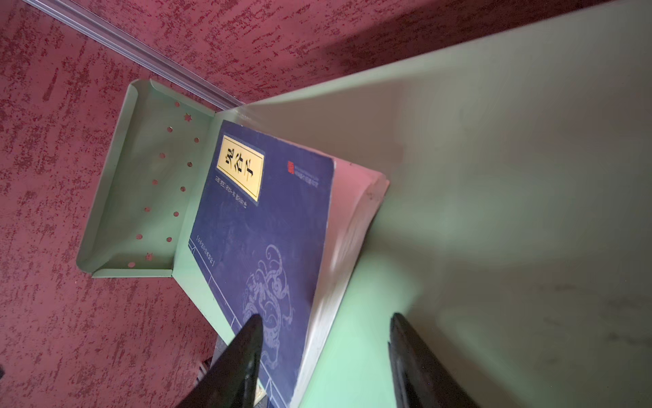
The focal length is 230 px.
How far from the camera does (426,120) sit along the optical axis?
0.353ft

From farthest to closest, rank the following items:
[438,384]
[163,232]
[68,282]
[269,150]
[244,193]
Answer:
[68,282], [163,232], [244,193], [269,150], [438,384]

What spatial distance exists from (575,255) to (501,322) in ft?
0.10

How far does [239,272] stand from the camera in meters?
0.15

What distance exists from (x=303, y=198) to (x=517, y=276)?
0.09 meters

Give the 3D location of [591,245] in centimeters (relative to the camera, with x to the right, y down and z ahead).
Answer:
(8.0, 1.3, 6.8)

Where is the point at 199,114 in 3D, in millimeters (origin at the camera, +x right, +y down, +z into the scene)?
(-155, -100, 289)

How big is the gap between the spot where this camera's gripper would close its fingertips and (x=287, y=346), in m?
0.03

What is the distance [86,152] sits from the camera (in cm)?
47.9

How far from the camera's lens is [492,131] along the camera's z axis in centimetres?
8.9

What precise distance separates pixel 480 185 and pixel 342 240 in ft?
0.19

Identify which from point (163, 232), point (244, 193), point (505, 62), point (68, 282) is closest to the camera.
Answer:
point (505, 62)

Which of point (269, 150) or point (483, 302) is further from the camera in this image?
point (269, 150)

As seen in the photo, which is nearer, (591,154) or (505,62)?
(591,154)

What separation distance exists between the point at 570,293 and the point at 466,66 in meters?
0.09

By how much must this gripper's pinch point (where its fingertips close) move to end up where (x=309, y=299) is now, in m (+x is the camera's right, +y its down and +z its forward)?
(-0.005, -0.008, 0.008)

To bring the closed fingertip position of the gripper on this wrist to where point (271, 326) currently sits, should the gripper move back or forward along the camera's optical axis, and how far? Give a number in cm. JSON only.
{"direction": "forward", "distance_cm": 2.9}

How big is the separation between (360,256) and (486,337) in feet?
0.18

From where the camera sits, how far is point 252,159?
159 mm

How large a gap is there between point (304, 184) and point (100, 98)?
62.7 centimetres

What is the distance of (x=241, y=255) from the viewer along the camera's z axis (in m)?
0.15

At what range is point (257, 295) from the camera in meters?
0.14

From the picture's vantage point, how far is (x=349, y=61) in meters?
0.40

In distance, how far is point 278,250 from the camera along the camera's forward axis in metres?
0.12

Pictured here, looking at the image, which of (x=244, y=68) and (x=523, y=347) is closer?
(x=523, y=347)

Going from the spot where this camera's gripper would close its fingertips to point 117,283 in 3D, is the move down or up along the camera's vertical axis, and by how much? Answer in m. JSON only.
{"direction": "down", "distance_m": 0.136}

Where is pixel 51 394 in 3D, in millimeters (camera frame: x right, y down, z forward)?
(-565, 383, 478)
